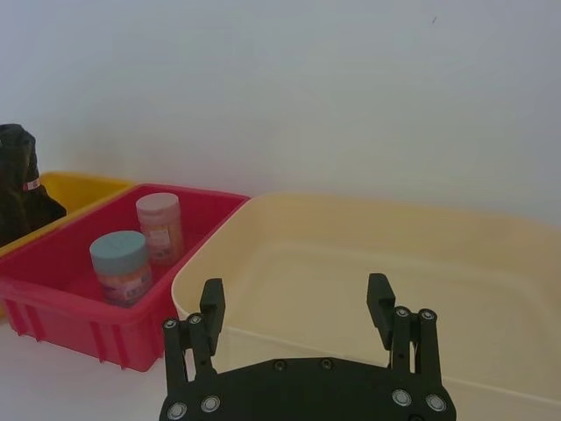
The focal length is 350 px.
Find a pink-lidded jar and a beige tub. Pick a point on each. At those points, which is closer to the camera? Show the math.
Pink-lidded jar: at (159, 210), depth ≈ 39.5 cm
Beige tub: at (294, 256), depth ≈ 45.1 cm
Depths: 39.5 < 45.1
Closer: pink-lidded jar
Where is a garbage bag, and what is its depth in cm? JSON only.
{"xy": [28, 208], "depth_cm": 45.0}
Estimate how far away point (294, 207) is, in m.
0.456
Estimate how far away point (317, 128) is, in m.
0.428
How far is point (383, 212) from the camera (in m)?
0.433
